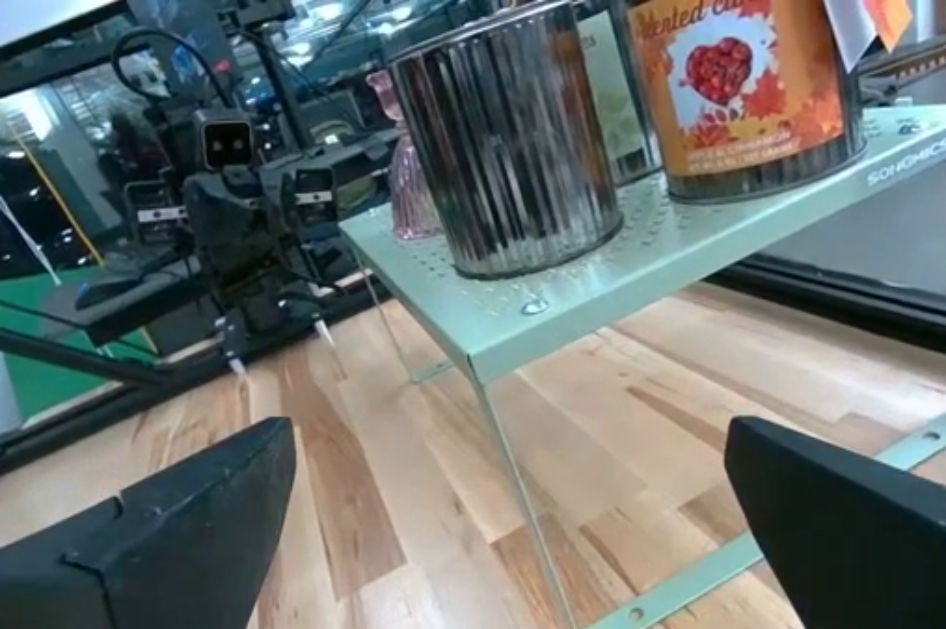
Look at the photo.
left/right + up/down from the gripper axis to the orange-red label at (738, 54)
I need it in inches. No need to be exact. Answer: right 3; up 3
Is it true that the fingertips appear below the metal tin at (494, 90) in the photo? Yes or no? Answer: yes
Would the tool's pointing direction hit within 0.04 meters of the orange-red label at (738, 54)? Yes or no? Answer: no
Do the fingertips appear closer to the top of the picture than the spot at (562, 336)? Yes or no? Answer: no
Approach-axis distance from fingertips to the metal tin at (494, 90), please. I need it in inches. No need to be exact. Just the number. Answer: 5
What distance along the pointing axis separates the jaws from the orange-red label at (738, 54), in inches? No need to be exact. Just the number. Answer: 5
